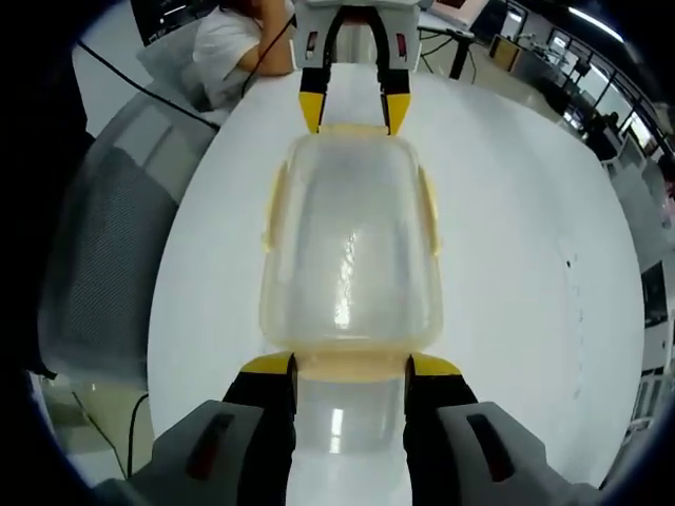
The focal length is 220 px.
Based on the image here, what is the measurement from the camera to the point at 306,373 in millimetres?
110

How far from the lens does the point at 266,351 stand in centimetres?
19.1

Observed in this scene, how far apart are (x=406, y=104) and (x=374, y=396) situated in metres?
0.258

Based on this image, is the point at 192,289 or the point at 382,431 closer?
the point at 382,431

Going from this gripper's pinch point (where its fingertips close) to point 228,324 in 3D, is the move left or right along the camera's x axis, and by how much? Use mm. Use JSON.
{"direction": "left", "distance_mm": 131}

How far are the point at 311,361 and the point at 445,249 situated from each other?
18.4 cm

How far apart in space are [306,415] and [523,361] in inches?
9.68

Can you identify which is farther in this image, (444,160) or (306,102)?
(444,160)

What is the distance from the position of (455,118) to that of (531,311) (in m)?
0.342

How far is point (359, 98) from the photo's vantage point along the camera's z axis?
1.077 ft

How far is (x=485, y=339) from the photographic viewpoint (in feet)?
0.622

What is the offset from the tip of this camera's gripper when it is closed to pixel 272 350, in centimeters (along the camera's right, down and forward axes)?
(-8.0, 3.3, 6.4)

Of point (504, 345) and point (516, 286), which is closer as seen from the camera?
point (504, 345)

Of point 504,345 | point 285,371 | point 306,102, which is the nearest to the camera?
point 285,371

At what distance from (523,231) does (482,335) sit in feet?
0.530

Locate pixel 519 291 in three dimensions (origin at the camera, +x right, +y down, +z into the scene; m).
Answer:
(0.209, 0.041, 0.206)

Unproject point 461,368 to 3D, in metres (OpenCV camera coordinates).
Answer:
(0.116, 0.111, 0.181)

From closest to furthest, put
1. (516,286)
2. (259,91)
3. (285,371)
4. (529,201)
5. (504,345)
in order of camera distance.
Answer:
1. (285,371)
2. (504,345)
3. (516,286)
4. (529,201)
5. (259,91)

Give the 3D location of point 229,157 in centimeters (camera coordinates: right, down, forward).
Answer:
(-17.4, -14.9, 27.9)

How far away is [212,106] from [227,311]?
0.735 metres

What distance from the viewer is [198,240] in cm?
23.2

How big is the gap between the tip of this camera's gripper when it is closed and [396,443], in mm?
135

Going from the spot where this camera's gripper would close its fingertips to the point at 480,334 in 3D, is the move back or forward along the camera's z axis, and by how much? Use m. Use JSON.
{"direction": "forward", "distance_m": 0.064}

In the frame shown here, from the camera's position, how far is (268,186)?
10.09 inches

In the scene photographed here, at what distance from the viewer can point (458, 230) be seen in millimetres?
233

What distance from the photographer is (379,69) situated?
135mm

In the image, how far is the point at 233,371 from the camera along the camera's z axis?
0.183m
